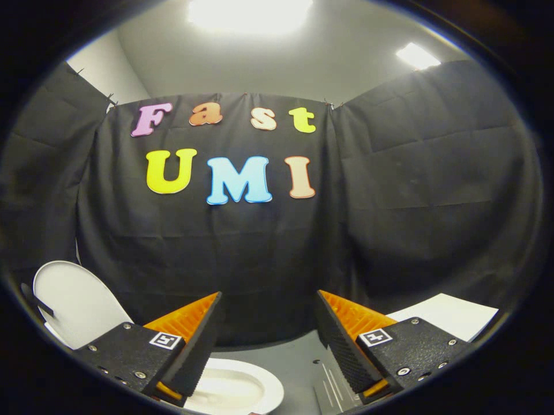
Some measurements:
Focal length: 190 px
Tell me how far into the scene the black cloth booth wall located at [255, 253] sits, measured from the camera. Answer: 100.2 centimeters
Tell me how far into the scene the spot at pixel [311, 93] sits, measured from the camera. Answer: 143.6 centimeters
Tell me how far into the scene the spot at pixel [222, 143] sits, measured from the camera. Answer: 112.7 centimeters
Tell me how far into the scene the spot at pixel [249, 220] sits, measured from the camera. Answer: 103.7 centimeters
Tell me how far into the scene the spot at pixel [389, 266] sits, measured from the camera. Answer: 78.9 centimeters
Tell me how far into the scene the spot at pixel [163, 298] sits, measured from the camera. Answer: 80.0 centimeters
